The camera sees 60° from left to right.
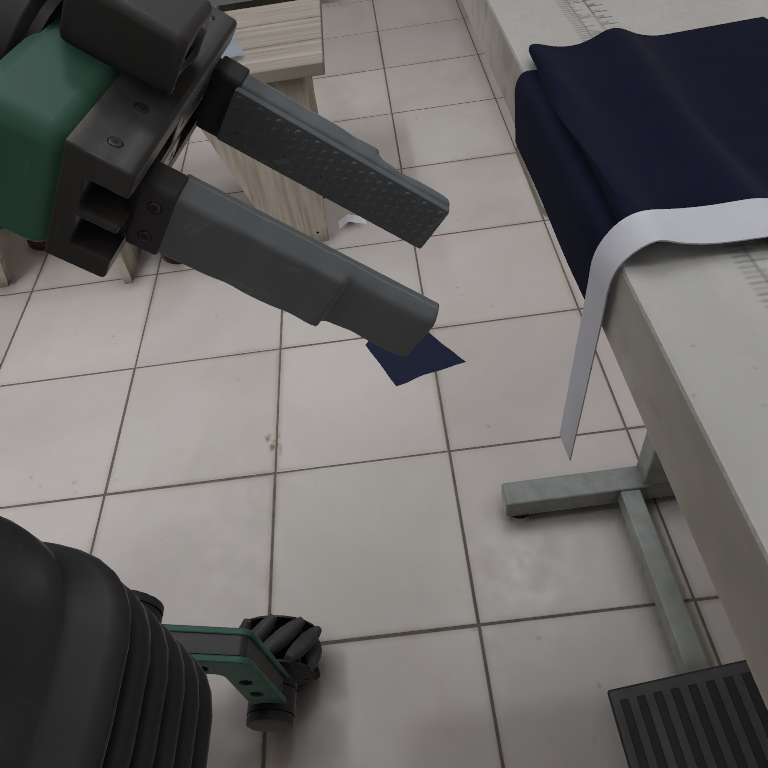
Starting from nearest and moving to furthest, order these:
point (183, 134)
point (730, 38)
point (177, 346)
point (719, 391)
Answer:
1. point (719, 391)
2. point (183, 134)
3. point (730, 38)
4. point (177, 346)

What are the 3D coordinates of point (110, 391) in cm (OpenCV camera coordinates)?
(-54.0, 1.5, 131.9)

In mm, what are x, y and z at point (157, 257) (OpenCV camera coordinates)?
(-541, -302, 1595)

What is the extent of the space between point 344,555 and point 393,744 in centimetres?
27.5

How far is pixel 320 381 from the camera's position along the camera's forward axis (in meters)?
1.273

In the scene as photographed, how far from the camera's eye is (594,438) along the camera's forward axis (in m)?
1.117

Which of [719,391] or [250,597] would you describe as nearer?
[719,391]

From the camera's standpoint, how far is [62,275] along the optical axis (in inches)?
62.64

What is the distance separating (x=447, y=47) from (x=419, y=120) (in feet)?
1.541

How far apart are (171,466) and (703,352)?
1079 millimetres

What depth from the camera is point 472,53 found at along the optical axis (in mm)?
2124

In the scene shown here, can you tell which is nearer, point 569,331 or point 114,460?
point 114,460

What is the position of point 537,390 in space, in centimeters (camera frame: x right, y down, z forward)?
(27.6, 1.2, 119.8)

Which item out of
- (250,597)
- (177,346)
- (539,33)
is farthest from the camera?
(177,346)

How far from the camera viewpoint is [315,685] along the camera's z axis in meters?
0.907

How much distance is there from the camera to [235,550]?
1.056 m

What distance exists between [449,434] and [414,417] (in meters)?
0.073

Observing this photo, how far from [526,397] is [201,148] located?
1276mm

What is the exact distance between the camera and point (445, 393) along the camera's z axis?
3.996ft

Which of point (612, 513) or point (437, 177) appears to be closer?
point (612, 513)

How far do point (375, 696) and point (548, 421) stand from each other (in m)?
0.528

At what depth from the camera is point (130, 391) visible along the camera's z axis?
1.315 meters

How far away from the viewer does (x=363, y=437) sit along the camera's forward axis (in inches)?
46.20
